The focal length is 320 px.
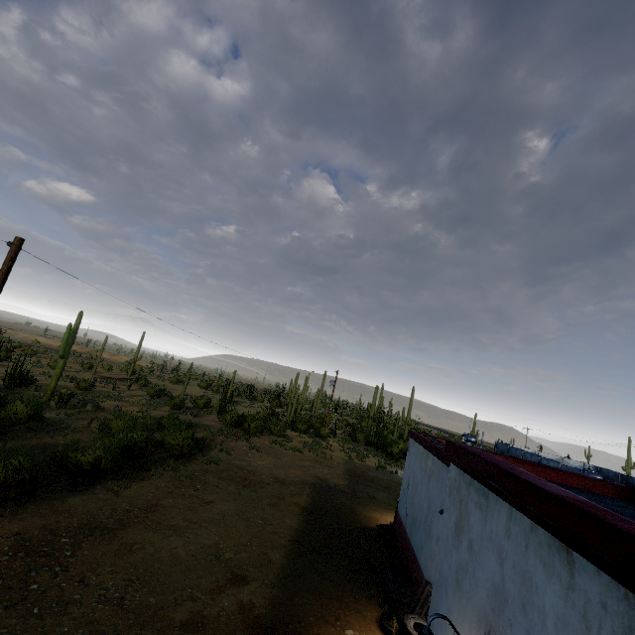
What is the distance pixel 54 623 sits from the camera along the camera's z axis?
5918 millimetres

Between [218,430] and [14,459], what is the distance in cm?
1790

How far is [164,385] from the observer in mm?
60375

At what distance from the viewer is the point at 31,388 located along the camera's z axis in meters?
31.6

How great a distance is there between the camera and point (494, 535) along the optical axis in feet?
9.73

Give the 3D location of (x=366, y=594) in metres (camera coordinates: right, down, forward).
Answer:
(1.39, 7.86, 9.00)

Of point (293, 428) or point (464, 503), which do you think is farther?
point (293, 428)

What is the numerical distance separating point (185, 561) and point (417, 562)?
6942 mm

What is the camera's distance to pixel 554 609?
2.08 meters

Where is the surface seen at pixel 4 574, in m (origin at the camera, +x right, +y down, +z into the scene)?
(-6.75, 5.55, 6.84)

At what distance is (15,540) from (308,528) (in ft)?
28.9

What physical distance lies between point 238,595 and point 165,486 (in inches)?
282

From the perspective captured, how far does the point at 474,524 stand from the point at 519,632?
1.06m

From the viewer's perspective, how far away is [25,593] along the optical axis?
6.51 metres

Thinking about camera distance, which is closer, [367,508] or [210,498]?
[210,498]

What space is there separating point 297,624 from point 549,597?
7570mm

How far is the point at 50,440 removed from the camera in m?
16.9

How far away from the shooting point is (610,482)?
4.09 meters

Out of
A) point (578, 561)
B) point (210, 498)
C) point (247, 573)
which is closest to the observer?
point (578, 561)

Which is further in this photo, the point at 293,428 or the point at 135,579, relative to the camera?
the point at 293,428

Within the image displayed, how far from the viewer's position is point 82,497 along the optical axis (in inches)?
435

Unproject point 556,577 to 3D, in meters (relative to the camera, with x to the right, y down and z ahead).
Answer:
(1.59, 1.74, 2.12)

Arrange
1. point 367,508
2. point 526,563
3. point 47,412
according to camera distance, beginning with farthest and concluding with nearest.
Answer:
1. point 47,412
2. point 367,508
3. point 526,563
